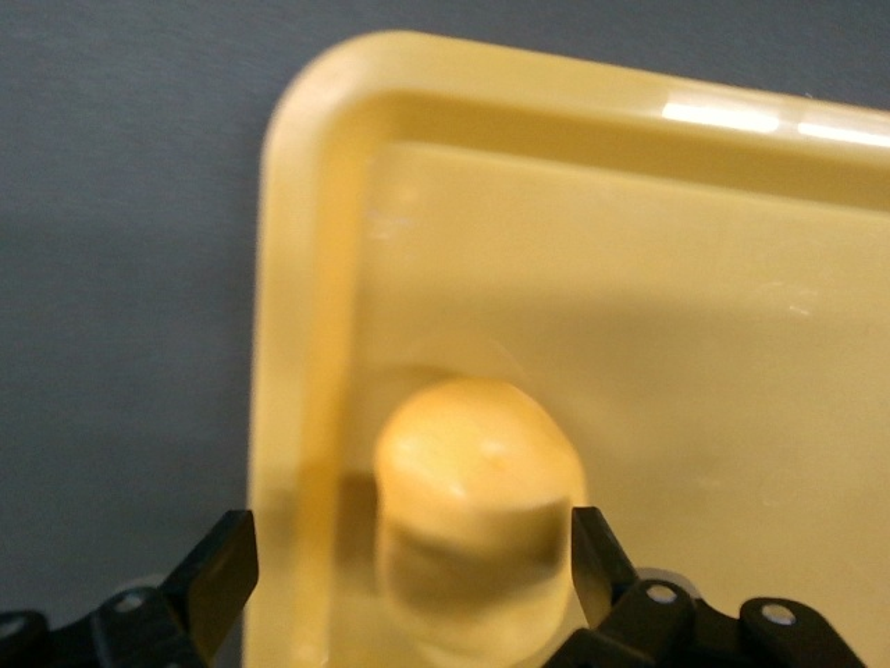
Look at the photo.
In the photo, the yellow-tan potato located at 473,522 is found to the right of the gripper.
